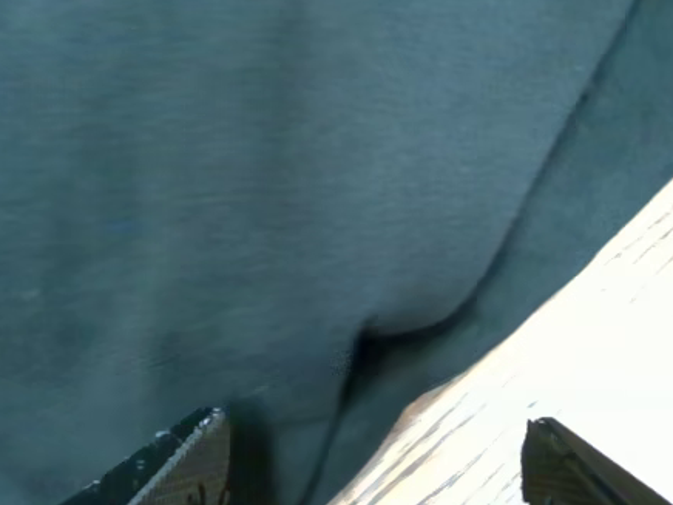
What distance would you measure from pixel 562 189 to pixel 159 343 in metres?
0.129

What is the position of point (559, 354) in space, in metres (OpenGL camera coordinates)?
(0.071, -0.032, -0.153)

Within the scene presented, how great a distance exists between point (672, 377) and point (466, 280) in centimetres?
7.2

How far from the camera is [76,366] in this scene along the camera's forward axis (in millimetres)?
134

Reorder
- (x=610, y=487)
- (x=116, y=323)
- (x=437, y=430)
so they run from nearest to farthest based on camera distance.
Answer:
(x=610, y=487) < (x=116, y=323) < (x=437, y=430)

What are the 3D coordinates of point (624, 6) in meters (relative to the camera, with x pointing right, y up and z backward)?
(0.096, 0.082, -0.159)

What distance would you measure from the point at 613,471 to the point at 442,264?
0.079 metres

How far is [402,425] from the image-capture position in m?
0.156

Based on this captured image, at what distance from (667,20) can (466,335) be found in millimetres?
131

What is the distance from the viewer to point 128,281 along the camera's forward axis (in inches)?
5.13

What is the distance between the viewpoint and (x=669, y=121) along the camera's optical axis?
161mm

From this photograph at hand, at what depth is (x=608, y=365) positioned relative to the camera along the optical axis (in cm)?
14.9

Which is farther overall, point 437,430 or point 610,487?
point 437,430

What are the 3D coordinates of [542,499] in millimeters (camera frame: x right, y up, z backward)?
(36, -43, -83)

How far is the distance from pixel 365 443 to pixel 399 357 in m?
0.027

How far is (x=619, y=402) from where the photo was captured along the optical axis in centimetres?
14.6

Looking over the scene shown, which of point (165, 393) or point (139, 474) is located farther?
point (165, 393)

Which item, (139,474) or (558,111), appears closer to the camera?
(139,474)

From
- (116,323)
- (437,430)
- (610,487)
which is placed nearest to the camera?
(610,487)

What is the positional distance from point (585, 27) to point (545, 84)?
0.086 ft

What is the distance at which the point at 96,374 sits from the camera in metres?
0.133

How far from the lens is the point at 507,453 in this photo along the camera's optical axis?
5.84 inches

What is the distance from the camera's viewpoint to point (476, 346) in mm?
151
